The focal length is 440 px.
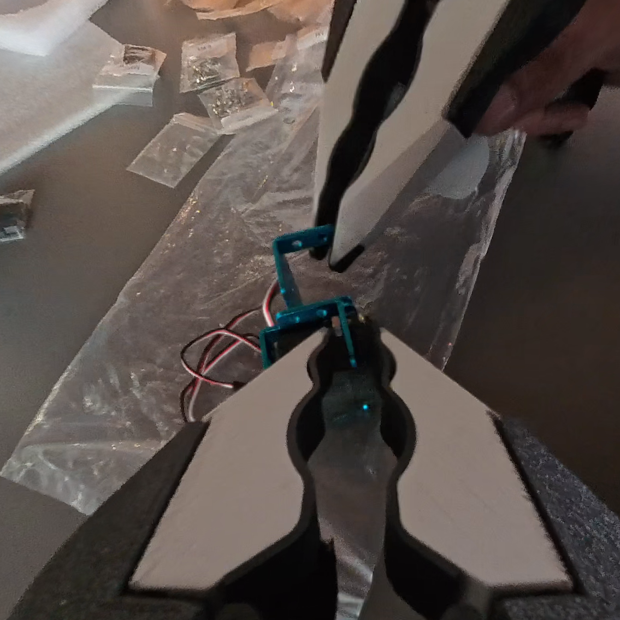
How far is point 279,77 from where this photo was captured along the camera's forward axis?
0.33 m

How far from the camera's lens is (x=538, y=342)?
7.59 inches

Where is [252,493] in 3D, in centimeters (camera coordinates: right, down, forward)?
(-1.0, 3.3, 7.5)

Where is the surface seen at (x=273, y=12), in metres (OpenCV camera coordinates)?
(-0.023, -0.213, 0.368)

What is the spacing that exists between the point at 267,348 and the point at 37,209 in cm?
22.0

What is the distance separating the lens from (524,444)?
0.08 m

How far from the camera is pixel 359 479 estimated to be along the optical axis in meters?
0.17

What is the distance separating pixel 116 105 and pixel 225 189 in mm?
126

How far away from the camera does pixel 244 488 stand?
0.08m

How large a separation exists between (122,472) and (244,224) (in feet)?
0.48

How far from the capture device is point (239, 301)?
23.6 cm

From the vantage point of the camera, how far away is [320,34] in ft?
1.06

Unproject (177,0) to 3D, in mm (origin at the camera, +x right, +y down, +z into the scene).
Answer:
(-103, -242, 412)

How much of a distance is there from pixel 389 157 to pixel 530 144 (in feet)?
0.50

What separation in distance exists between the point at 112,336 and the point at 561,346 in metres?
0.22

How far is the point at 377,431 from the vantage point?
184mm

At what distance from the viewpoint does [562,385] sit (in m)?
0.18
